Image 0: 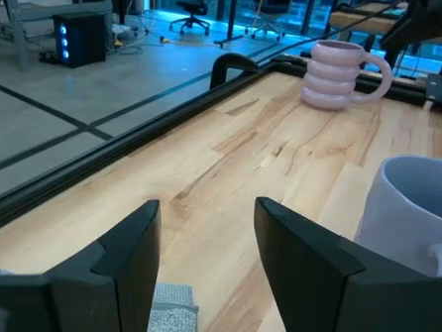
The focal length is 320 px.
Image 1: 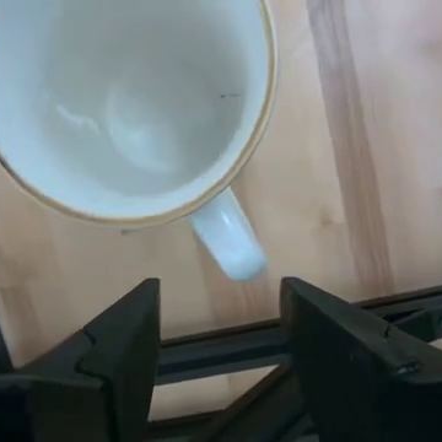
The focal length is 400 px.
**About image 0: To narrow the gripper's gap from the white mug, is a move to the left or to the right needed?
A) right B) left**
A)

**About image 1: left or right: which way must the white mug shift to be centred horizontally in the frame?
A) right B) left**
A)

